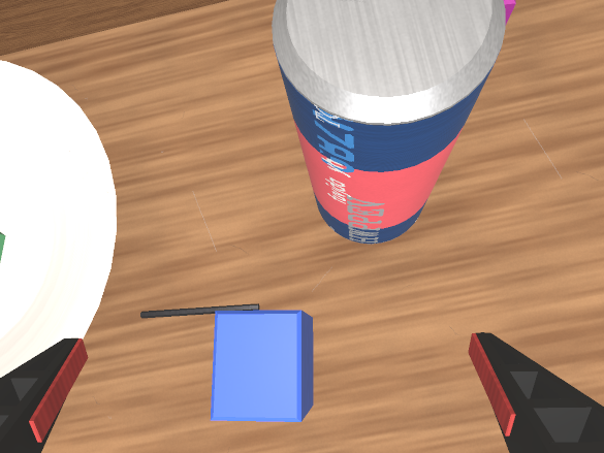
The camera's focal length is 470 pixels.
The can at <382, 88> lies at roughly 0.099 m from the camera.
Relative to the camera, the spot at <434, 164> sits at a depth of 0.138 m.
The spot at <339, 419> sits 0.210 m from the camera.
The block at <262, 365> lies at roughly 0.168 m from the camera.
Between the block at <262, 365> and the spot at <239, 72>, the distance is 0.163 m.
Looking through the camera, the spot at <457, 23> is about 0.101 m away.
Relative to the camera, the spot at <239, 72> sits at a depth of 0.258 m.
